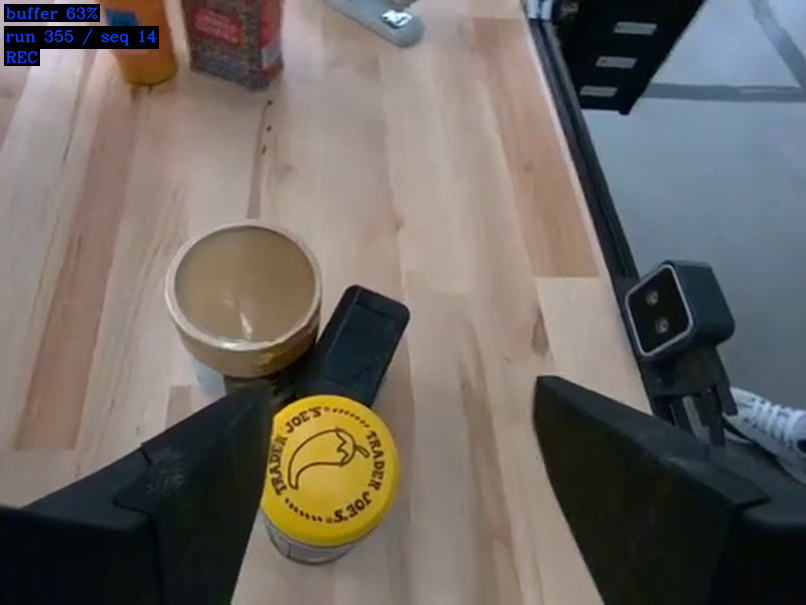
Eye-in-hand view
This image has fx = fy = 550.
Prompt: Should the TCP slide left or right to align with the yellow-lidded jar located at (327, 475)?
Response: left

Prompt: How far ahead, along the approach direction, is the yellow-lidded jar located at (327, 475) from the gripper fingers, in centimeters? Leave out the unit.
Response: 5.0

